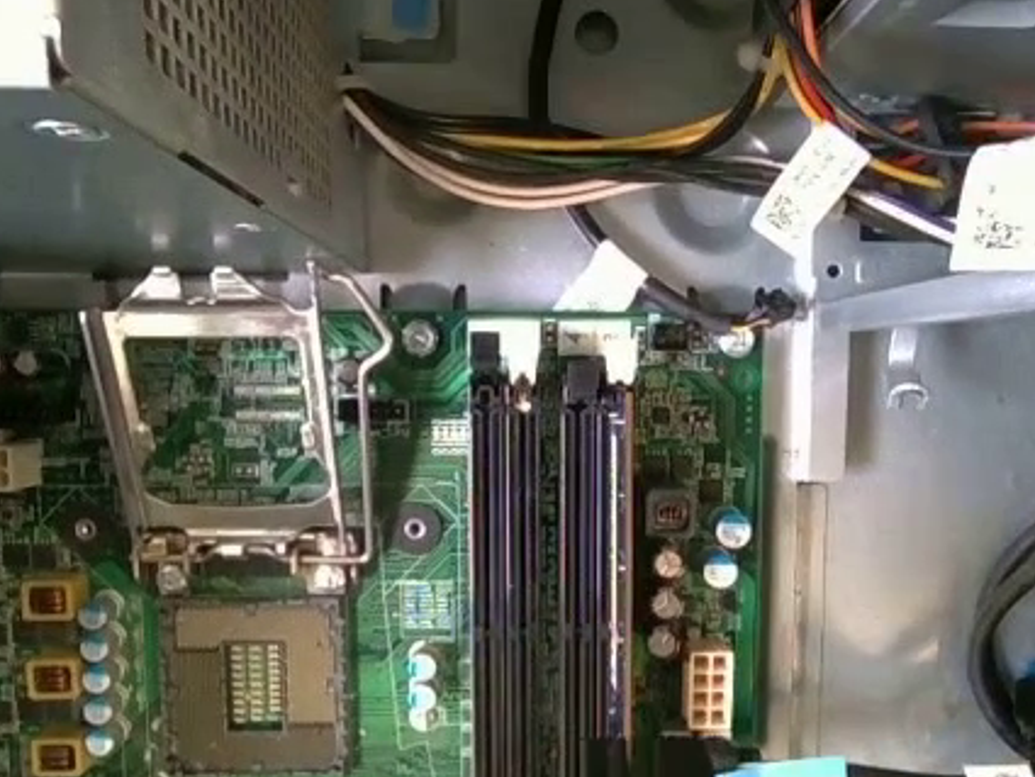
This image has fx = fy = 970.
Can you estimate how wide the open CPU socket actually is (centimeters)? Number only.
4.1
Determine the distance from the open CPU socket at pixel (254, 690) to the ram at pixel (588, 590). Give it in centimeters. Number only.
8.1
